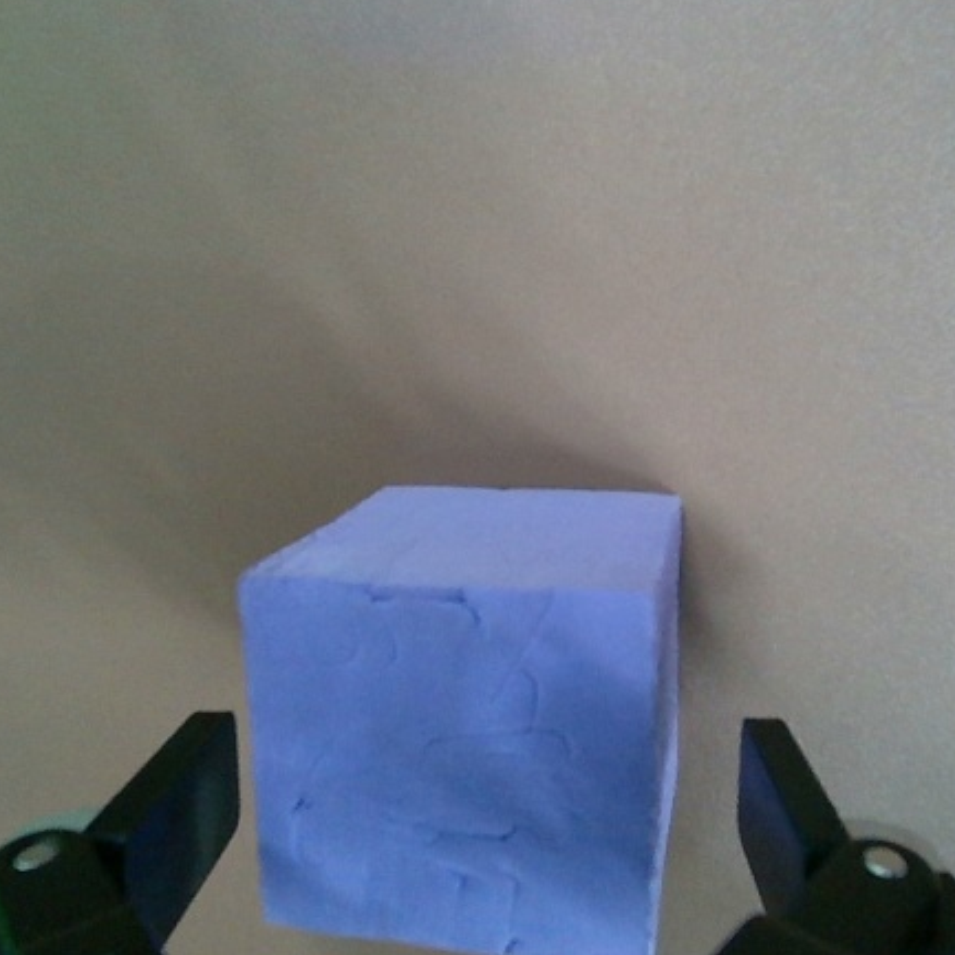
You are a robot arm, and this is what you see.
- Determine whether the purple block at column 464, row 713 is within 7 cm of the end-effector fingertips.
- yes
